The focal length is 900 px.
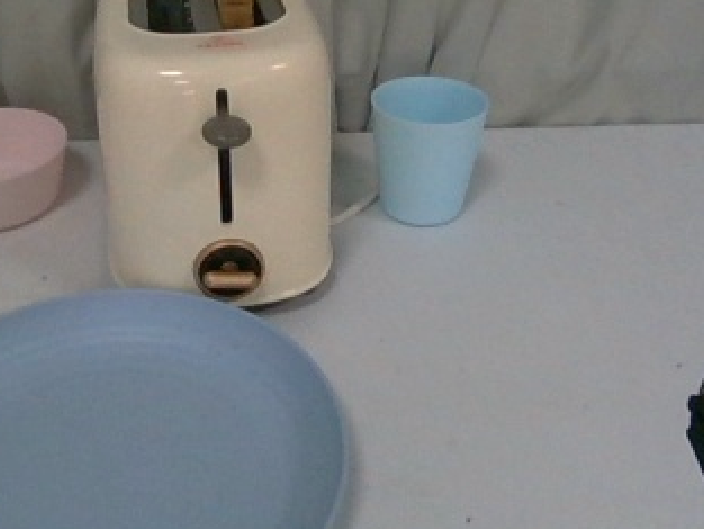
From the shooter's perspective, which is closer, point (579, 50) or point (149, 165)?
point (149, 165)

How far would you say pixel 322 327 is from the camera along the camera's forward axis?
53.3 cm

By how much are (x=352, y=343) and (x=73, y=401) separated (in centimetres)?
16.1

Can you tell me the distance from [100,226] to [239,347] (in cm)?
17.9

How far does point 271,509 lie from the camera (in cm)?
41.1

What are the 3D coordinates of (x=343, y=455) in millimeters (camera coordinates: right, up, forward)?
(-5, -86, 417)

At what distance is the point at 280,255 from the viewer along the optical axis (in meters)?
0.509

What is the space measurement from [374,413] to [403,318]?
0.268 ft

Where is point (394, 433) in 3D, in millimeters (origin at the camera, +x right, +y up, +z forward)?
(20, -84, 468)

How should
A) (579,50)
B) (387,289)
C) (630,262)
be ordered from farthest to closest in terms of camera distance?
(579,50) → (630,262) → (387,289)

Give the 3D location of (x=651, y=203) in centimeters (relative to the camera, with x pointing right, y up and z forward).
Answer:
(20.9, 4.4, 66.8)

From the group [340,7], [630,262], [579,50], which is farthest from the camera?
[579,50]

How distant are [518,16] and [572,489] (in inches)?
14.71

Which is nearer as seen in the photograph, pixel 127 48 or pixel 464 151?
pixel 127 48

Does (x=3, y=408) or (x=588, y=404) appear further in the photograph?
(x=588, y=404)

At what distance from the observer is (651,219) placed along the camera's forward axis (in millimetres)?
652

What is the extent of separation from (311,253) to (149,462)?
6.18 inches

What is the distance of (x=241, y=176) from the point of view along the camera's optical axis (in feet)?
1.571

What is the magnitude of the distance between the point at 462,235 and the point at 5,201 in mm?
309

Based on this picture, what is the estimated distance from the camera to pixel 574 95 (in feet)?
2.435

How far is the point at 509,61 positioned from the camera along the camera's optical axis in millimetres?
708

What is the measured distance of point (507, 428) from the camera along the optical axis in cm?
47.8

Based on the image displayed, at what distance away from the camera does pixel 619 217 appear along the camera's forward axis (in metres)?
0.649
